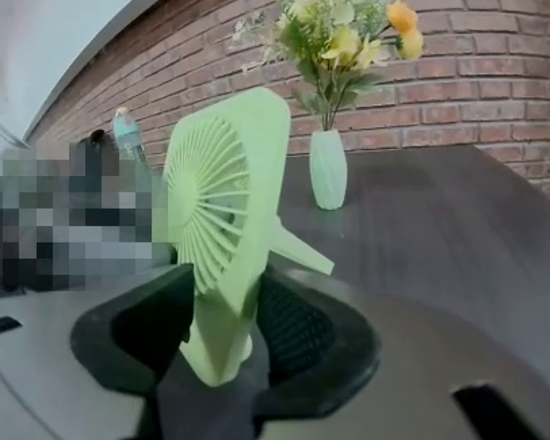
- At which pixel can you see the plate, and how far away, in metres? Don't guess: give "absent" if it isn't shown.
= absent
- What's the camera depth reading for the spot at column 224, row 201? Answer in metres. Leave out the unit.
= 0.102
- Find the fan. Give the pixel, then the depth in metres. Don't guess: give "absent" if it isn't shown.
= column 224, row 221, 0.102m
